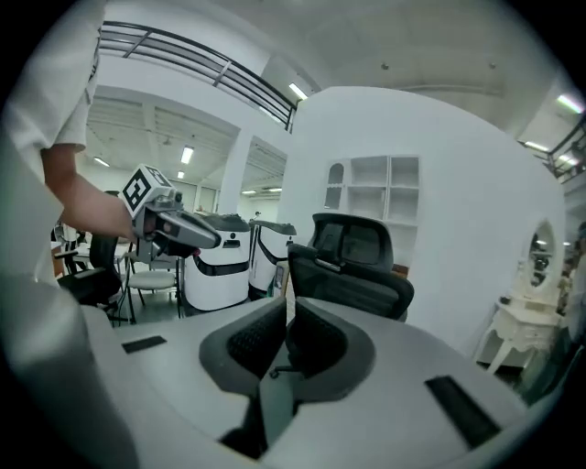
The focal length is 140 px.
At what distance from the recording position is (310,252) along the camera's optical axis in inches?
20.14

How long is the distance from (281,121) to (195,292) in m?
3.116

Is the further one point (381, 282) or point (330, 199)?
point (330, 199)

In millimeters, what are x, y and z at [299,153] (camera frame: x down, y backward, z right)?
(-1300, -2197, 111)

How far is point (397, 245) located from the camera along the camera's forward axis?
1.075 meters

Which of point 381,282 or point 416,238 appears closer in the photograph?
point 381,282

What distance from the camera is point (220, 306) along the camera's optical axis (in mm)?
1058

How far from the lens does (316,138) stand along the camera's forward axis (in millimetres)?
1964

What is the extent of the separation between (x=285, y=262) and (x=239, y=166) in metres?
1.486

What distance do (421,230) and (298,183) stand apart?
1.752 metres

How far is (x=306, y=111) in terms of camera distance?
2.191 m

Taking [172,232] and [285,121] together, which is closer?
[172,232]

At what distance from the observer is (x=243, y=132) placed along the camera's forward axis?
1.737m

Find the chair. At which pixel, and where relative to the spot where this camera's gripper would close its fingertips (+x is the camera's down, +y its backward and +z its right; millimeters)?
(352, 270), offset (77, -299, 194)

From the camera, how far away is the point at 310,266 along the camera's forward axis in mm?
532

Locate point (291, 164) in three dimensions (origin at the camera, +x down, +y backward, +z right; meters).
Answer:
(-1.147, -2.315, -0.032)

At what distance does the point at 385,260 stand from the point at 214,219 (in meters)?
1.180

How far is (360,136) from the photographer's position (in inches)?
57.66
